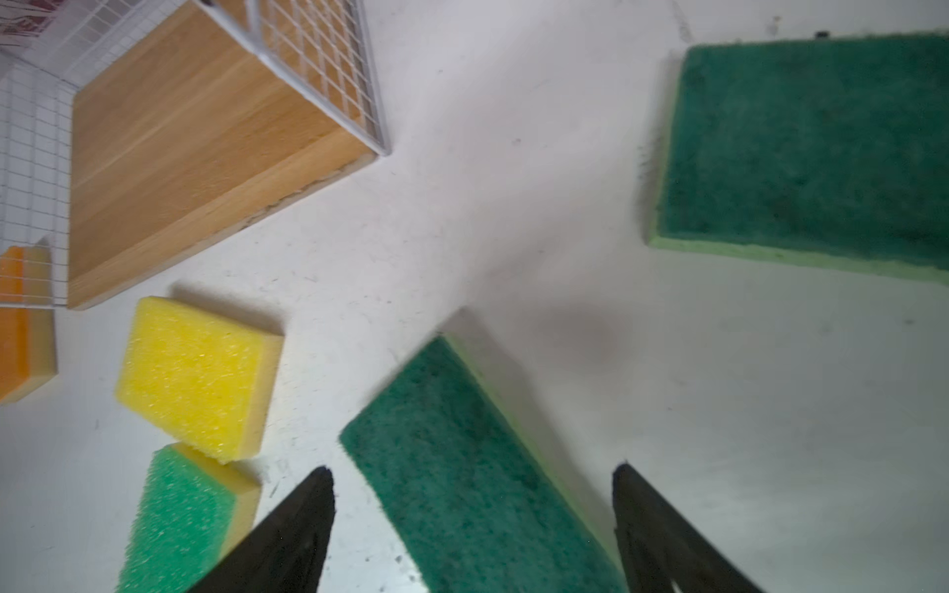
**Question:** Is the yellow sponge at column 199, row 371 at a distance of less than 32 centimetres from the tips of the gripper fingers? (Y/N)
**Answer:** Y.

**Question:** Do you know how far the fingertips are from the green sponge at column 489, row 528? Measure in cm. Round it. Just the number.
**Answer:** 6

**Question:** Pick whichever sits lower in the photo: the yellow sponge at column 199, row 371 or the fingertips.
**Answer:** The fingertips.

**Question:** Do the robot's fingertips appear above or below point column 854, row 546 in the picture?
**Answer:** Above.

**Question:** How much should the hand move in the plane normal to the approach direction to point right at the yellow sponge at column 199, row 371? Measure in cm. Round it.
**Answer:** 16 to the left, then 4 down

